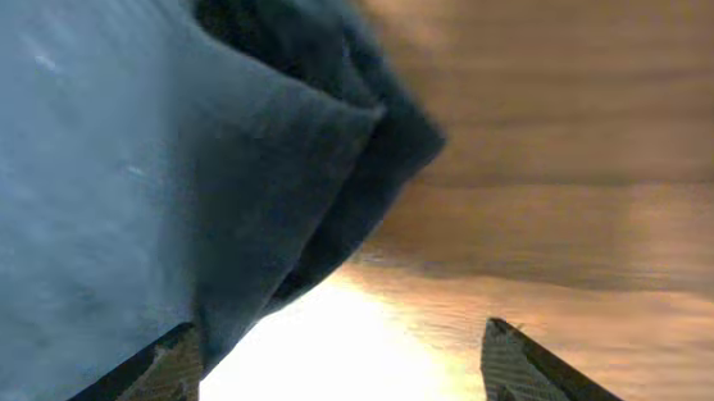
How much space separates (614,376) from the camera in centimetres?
12.3

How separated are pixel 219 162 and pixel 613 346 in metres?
0.124

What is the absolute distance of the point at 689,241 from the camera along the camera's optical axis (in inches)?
4.67

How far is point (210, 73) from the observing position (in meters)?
0.110

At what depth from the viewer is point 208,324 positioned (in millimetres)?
119

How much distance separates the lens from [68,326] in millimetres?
122

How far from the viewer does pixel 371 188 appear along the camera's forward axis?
116 mm

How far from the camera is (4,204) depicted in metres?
0.117

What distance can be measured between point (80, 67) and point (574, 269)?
0.490 ft

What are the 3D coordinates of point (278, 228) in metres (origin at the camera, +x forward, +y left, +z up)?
(0.117, 0.022, -0.008)

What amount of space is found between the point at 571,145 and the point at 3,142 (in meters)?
0.160

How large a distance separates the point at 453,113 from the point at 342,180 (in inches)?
1.37

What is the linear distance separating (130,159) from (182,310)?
47mm

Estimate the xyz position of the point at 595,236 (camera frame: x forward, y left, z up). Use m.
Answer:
(0.118, -0.066, -0.010)

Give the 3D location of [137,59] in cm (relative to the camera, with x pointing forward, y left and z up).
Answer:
(11.1, 6.0, 3.9)

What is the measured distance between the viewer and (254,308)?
0.119m

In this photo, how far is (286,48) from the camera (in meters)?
0.111

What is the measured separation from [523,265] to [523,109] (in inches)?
1.70
